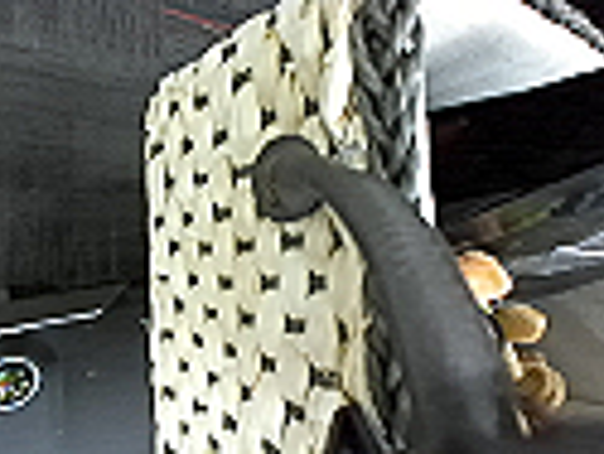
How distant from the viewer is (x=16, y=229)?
0.706m

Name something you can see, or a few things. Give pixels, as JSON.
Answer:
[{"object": "dark carpet floor", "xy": [21, 127]}, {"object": "basket", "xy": [258, 272]}]

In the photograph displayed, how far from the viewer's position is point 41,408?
18.22 inches

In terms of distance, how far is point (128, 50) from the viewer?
82.3cm

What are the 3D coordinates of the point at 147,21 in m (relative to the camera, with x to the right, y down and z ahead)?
(-0.299, -0.397, 0.847)

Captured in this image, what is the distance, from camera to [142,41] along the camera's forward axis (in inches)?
33.06

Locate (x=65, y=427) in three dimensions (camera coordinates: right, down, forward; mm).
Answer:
(-264, 224, 475)

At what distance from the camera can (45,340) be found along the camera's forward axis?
1.578 ft

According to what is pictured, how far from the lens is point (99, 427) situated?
19.50 inches

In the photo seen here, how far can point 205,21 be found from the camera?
920mm

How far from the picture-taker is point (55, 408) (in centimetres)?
47.2
